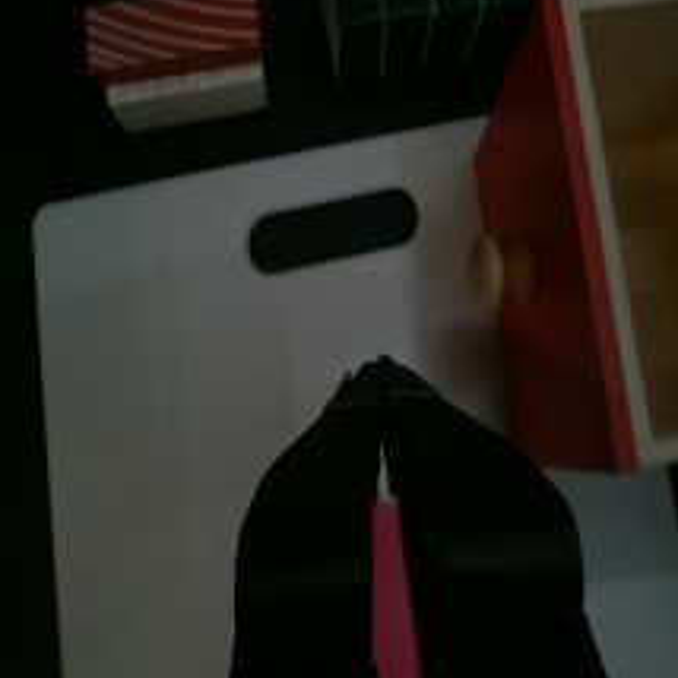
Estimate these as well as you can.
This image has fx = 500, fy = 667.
Judging from the image, how far is the surface at (628, 663) from the surface at (220, 4)?
Answer: 33.5 cm
Point to a white board, then give the depth in centimeters.
Answer: (169, 400), 26.9 cm
